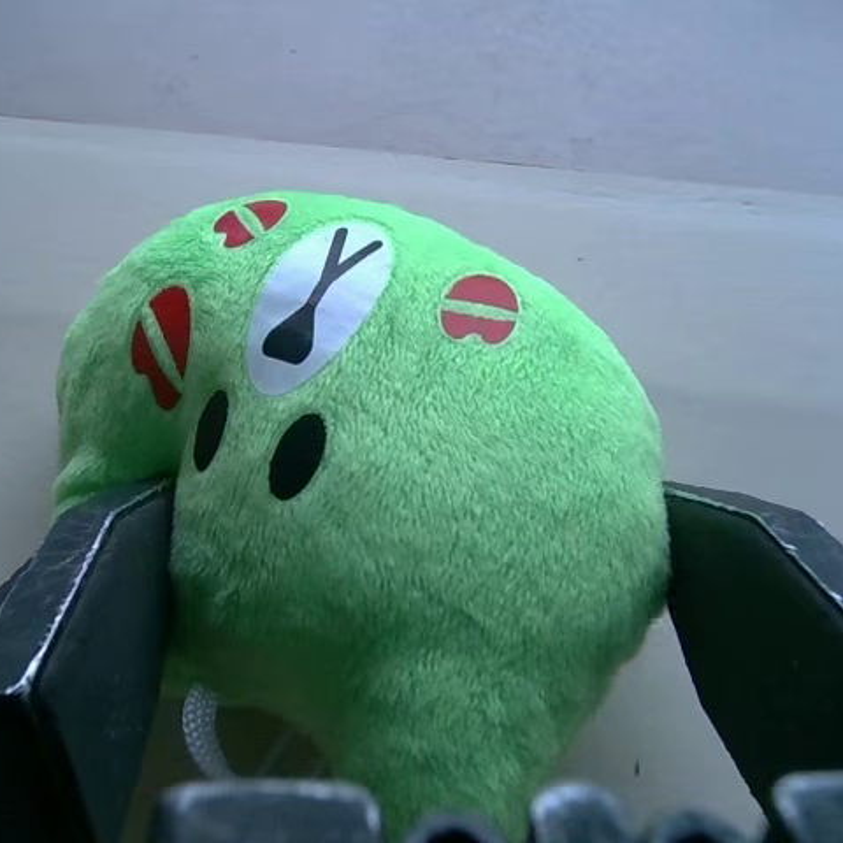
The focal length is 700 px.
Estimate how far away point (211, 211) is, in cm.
10.7
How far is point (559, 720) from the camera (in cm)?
7.3
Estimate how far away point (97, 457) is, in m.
0.099
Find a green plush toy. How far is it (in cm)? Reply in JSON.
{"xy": [385, 457], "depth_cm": 7.7}
